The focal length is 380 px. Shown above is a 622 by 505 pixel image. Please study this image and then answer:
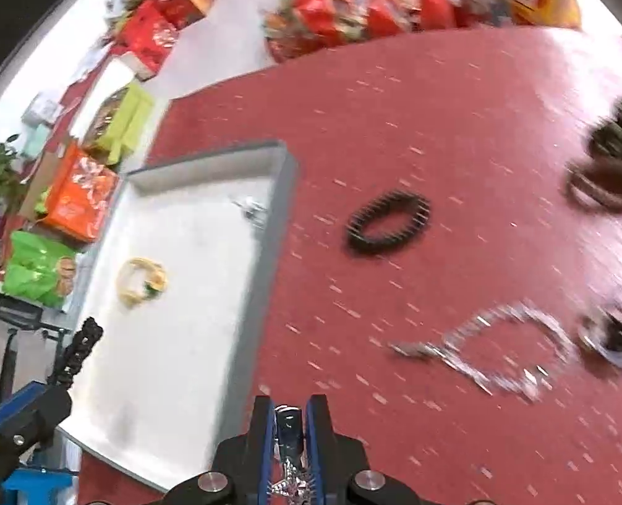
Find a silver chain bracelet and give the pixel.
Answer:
(495, 348)

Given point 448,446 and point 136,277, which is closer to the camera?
point 448,446

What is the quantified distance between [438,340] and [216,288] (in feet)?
0.604

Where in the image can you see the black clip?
(78, 352)

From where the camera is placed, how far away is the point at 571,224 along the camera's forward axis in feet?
0.738

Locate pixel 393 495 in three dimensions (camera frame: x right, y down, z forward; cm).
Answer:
(1.7, 4.6, 6.2)

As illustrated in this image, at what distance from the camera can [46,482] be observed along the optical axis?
35.28 inches

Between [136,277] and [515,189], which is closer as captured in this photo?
[515,189]

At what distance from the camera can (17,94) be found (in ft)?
4.582

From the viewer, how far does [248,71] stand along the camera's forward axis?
1.467 metres

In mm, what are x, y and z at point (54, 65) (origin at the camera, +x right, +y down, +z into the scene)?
(-1393, -1133, 1601)

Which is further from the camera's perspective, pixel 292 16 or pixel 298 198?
pixel 292 16

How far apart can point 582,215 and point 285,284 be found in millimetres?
234

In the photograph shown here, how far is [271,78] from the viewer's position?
1.384 feet

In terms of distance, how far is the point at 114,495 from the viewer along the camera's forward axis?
26.9 centimetres

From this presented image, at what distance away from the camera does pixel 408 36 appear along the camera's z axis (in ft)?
1.200

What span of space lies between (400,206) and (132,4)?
2544 millimetres

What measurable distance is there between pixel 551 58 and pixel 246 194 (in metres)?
0.339

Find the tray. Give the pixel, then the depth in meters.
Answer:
(263,262), 0.281 meters

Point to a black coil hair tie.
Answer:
[387,225]

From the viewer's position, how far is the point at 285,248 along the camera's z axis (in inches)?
12.11
